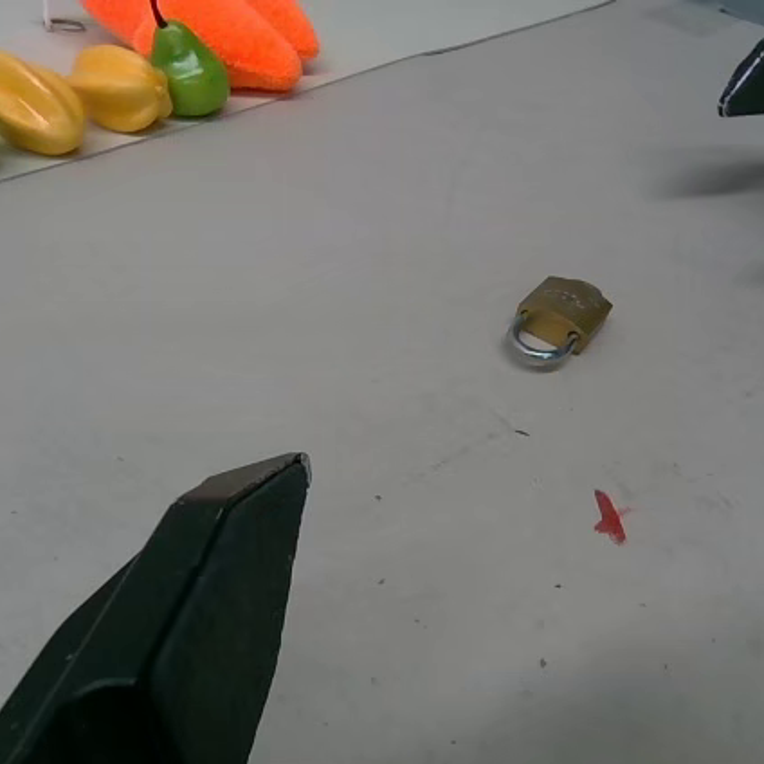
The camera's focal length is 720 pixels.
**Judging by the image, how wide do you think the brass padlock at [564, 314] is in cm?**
2.3 cm.

